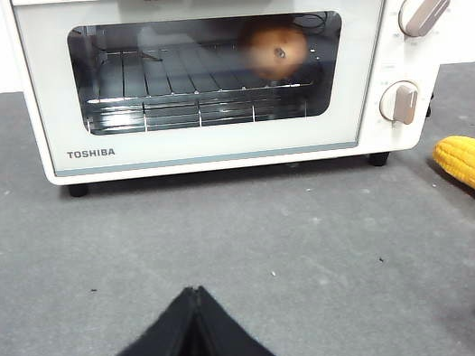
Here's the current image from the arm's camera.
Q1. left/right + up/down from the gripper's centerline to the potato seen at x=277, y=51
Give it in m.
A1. right: 0.069 and up: 0.080

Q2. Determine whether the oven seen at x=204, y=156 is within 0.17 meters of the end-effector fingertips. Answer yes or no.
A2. no

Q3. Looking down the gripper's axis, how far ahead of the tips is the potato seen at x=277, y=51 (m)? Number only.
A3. 0.268

